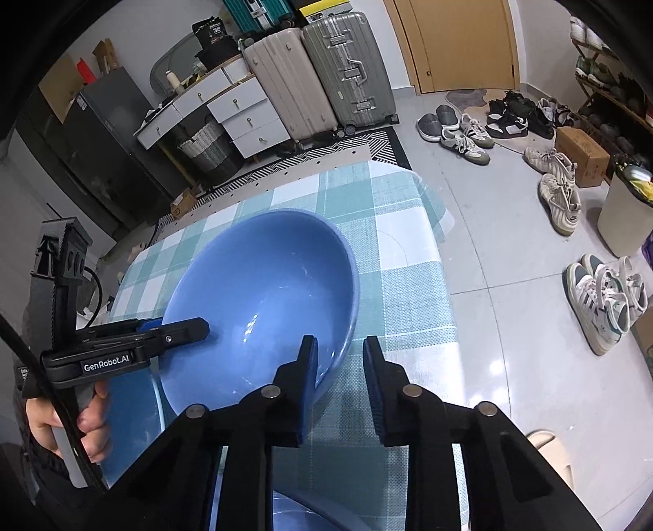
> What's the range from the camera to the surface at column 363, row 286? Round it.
Approximately 25 centimeters.
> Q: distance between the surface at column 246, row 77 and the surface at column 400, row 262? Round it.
Looks like 162 centimeters.
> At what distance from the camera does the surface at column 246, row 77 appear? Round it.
Roughly 108 centimeters.
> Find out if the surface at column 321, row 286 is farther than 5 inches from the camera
yes
